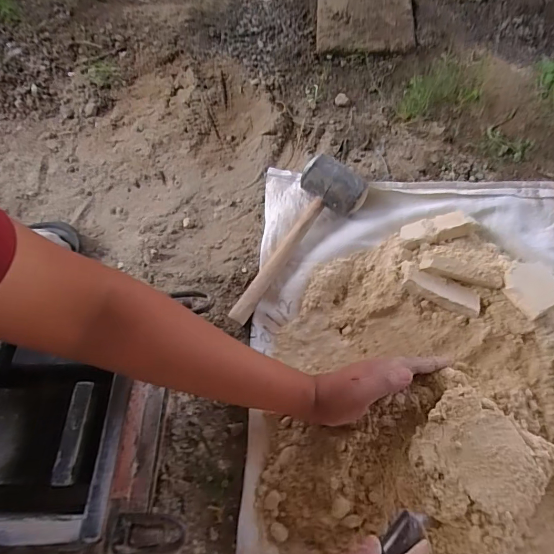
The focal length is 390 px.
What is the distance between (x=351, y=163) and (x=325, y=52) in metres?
0.26

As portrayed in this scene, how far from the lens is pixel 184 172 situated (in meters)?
0.69

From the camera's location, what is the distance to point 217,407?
53.6 cm

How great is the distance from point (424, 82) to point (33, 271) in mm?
725

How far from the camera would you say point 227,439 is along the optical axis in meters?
0.52

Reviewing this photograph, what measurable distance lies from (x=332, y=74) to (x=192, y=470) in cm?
71.6

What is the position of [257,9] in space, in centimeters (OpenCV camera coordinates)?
(-4.5, -65.1, 87.3)

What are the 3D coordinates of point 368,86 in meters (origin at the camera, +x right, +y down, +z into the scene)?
(0.184, -0.386, 0.729)

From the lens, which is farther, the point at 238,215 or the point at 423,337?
the point at 238,215

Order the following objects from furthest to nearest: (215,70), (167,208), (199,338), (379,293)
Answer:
(215,70), (167,208), (379,293), (199,338)

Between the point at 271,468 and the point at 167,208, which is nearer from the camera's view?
the point at 271,468

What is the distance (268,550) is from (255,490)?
0.188 ft

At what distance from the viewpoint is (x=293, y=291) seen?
22.24 inches

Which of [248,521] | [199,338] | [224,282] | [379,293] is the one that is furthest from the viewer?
[224,282]

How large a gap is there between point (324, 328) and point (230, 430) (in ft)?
0.58

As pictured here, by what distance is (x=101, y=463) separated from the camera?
15.92 inches

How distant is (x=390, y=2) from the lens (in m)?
0.74

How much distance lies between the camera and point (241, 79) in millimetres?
748

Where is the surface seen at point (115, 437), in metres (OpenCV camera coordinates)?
(-0.157, 0.152, 0.414)

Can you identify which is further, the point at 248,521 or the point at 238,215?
the point at 238,215

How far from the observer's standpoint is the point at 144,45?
801mm

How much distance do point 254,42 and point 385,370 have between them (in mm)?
759

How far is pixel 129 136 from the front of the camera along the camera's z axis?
730mm
